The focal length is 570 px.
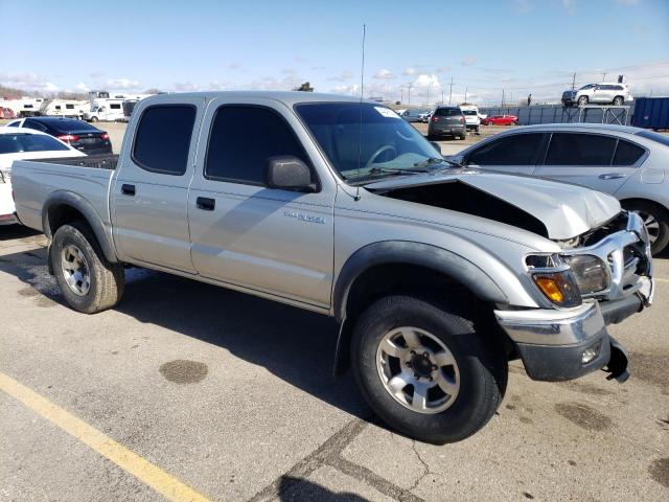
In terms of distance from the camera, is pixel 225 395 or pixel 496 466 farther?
pixel 225 395

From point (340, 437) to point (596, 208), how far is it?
6.53ft

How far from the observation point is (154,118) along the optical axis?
4.56m

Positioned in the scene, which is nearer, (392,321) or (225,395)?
(392,321)

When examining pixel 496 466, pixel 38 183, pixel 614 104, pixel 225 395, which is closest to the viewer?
pixel 496 466

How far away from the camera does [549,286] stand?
9.00 feet

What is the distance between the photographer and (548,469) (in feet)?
9.59

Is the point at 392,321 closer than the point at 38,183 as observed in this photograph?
Yes

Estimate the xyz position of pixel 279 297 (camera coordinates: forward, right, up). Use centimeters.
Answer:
(382, -37, -31)

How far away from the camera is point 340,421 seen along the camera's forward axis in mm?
3389

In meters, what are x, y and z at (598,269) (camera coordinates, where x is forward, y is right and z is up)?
(2.93, 1.37, -0.09)

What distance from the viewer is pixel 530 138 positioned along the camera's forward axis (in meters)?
7.20

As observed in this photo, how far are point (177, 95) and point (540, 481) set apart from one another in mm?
3661

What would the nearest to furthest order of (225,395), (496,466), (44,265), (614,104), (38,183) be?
1. (496,466)
2. (225,395)
3. (38,183)
4. (44,265)
5. (614,104)

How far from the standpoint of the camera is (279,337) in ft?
15.4

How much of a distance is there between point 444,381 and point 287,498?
101cm

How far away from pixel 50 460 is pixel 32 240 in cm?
628

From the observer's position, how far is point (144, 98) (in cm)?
470

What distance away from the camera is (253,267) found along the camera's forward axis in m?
3.81

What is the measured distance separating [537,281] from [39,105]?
68.2 metres

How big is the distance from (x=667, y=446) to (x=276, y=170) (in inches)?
104

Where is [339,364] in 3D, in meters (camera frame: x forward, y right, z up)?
(3.41, 0.03, -0.68)

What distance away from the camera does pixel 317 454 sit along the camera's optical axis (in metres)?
3.05
